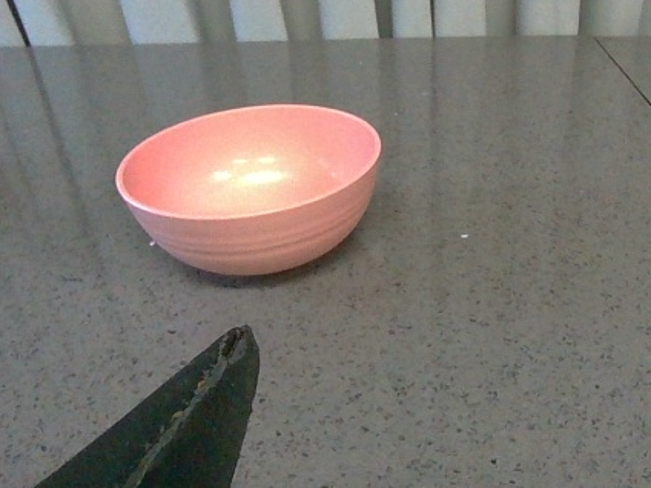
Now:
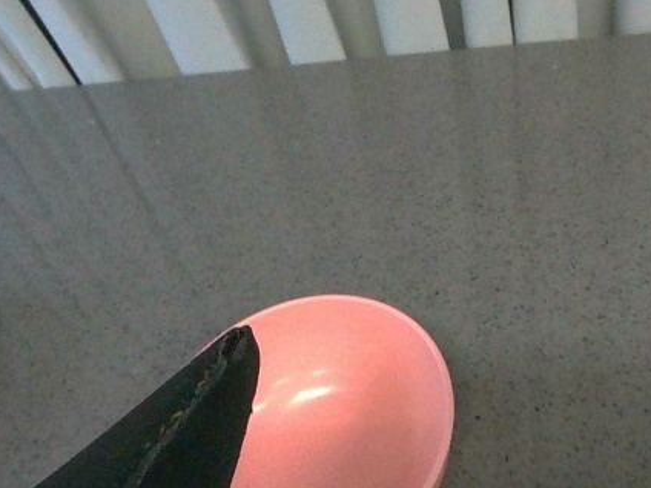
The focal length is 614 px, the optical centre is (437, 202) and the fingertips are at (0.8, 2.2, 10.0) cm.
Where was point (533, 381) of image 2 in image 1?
[441, 193]
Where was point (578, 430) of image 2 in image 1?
[476, 215]
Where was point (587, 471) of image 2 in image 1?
[483, 233]
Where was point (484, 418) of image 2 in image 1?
[401, 211]
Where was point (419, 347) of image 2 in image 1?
[356, 126]
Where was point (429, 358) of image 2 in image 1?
[362, 131]
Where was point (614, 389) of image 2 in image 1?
[505, 196]
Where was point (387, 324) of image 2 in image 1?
[328, 120]
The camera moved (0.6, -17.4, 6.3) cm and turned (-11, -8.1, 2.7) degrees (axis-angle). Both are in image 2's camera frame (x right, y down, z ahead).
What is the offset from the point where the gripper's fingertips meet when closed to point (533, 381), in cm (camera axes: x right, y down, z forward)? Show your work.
Same point in image 1: (441, 193)
Lens distortion: small
With the camera's turn undone = (441, 193) rotated by (11, 8.1, -2.7) degrees = (526, 70)
Shift in y = 70 − 381 = -311 px
Pixels from centre = 70 − 202 = -132 px
Depth = (focal length × move down − pixels from centre × move ahead) ÷ shift = (614 × (-17.4) − (-132) × 6.3) ÷ (-311) = (-10683.6 − (-831.6)) ÷ (-311) = -9852 ÷ (-311) = 31.7 cm
Right of the camera = (x − centre x) × depth ÷ focal length = (533 − 437) × 31.7 ÷ 614 = 5.0 cm
Down from the camera = (y − centre y) × depth ÷ focal length = (381 − 202) × 31.7 ÷ 614 = 9.2 cm
From the fingertips = (right, down, depth) − fingertips = (5.0, 9.2, 31.7) − (0.8, 2.2, 10.0) = (4.2, 7.0, 21.7) cm
If I closed now, would that point be between the fingertips? no
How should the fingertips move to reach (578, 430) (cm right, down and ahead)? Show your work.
Same point in image 1: (476, 215)
Lens distortion: small
With the camera's turn undone = (476, 215) rotated by (11, 8.1, -2.7) degrees = (564, 91)
Shift in y = 91 − 430 = -339 px
Pixels from centre = 91 − 202 = -111 px
Depth = (focal length × move down − pixels from centre × move ahead) ÷ shift = (614 × (-17.4) − (-111) × 6.3) ÷ (-339) = (-10683.6 − (-699.3)) ÷ (-339) = -9984.3 ÷ (-339) = 29.5 cm
Right of the camera = (x − centre x) × depth ÷ focal length = (578 − 437) × 29.5 ÷ 614 = 6.8 cm
Down from the camera = (y − centre y) × depth ÷ focal length = (430 − 202) × 29.5 ÷ 614 = 11.0 cm
From the fingertips = (right, down, depth) − fingertips = (6.8, 11.0, 29.5) − (0.8, 2.2, 10.0) = (6.0, 8.8, 19.5) cm
If I closed now, would that point be between the fingertips? no
